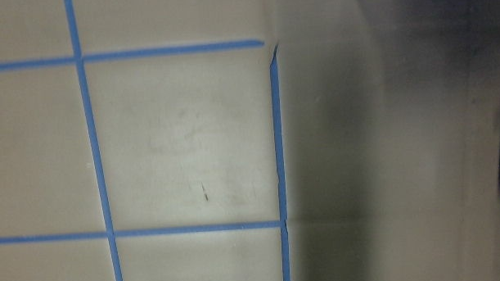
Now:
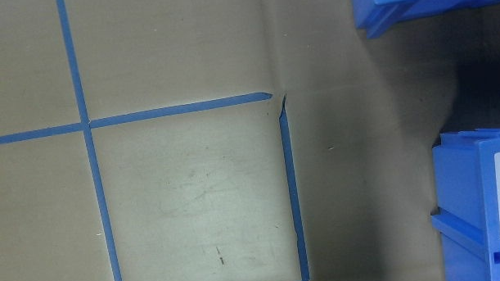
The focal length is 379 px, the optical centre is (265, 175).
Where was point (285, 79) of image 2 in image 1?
[278, 27]
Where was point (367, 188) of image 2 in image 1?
[347, 140]
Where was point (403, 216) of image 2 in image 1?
[377, 168]
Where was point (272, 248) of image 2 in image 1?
[254, 189]
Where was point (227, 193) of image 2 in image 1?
[215, 135]
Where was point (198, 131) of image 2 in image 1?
[190, 71]
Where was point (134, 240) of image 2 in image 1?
[123, 173]
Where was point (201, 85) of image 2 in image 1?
[196, 25]
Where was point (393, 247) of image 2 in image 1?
[365, 195]
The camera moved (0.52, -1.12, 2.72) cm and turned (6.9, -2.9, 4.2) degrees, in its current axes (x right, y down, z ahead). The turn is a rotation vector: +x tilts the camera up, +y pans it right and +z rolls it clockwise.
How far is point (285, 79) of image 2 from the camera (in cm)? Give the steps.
Same point in image 1: (278, 27)
Lens distortion: small
With the camera's turn undone = (278, 27) rotated by (-6.9, 2.9, -4.2) degrees = (288, 76)
Disparity in x = 288 − 285 = 3 px, too small to triangulate
Estimated depth ≈ 44.0 cm
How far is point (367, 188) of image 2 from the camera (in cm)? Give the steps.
Same point in image 1: (347, 140)
Lens distortion: small
With the camera's turn undone = (347, 140) rotated by (-6.9, 2.9, -4.2) degrees = (366, 179)
Disparity in y = 179 − 188 = -9 px, too small to triangulate
Estimated depth ≈ 44.9 cm
